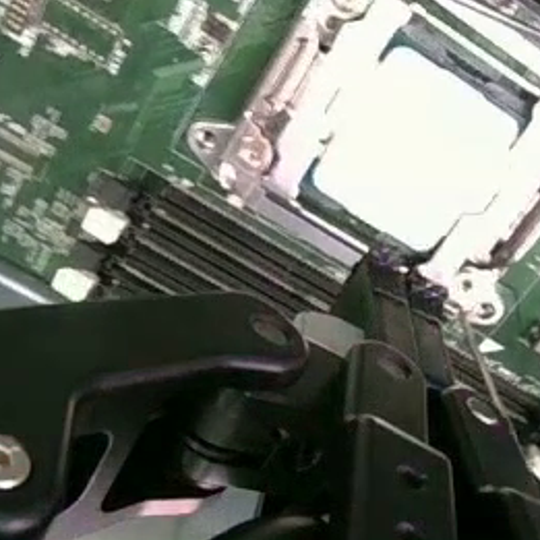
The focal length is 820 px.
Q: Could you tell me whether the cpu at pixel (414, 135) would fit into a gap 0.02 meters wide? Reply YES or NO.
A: NO.
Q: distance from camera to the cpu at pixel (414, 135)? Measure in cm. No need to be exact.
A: 21 centimeters or so.
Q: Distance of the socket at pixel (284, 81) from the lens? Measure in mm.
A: I'd estimate 205 millimeters.
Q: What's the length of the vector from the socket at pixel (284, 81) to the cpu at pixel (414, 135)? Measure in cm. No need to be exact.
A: Just about 4 centimeters.
